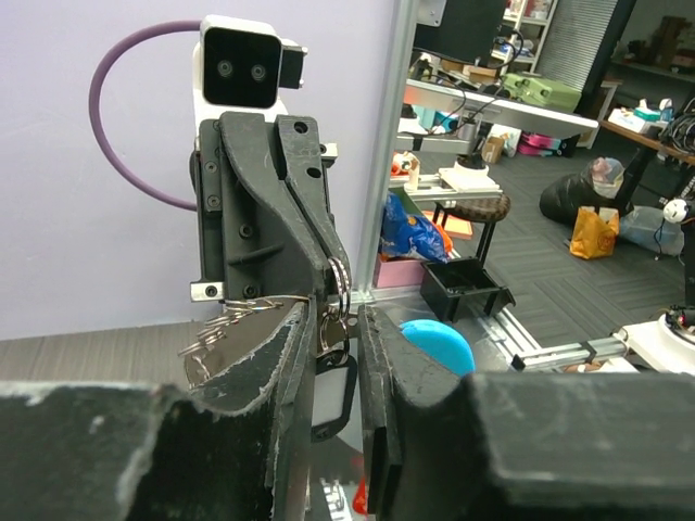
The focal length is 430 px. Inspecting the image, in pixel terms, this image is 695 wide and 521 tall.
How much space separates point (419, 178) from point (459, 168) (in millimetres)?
135

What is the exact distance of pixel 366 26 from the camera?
2.117 feet

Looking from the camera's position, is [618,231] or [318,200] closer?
[318,200]

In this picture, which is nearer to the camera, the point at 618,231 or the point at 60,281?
the point at 60,281

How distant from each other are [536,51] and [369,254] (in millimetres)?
4732

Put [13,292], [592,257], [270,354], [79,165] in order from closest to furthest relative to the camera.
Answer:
[270,354]
[79,165]
[13,292]
[592,257]

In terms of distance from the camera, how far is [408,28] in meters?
0.655

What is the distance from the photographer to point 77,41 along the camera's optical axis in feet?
1.831

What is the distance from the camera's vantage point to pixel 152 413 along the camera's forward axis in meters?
0.033

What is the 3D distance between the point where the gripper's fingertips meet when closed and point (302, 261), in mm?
24

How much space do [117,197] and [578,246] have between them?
2.972m

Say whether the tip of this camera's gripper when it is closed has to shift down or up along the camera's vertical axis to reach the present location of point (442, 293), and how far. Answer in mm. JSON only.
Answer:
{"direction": "down", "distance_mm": 43}

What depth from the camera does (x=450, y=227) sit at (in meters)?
2.954

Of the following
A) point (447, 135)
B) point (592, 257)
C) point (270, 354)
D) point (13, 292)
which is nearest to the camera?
point (270, 354)

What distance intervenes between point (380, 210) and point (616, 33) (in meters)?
4.603

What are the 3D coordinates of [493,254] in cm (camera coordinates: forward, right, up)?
(279.3, 95.1, 5.4)

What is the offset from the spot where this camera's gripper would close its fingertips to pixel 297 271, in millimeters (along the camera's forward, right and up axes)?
(12, -16, 15)

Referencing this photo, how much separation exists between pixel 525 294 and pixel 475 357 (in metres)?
1.814

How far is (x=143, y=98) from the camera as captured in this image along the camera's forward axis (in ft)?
2.017

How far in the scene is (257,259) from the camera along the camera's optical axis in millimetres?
197

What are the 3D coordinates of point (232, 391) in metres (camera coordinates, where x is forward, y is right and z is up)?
(0.073, -0.020, -0.022)

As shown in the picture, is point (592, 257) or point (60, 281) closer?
point (60, 281)

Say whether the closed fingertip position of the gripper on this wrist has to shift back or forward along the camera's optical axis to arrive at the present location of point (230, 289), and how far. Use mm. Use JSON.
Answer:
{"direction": "forward", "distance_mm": 55}

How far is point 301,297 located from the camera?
15.9cm

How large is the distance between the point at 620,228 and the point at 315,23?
3.172m

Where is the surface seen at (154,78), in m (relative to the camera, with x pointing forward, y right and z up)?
(0.606, -0.278, 0.264)

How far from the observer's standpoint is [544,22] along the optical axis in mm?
4388
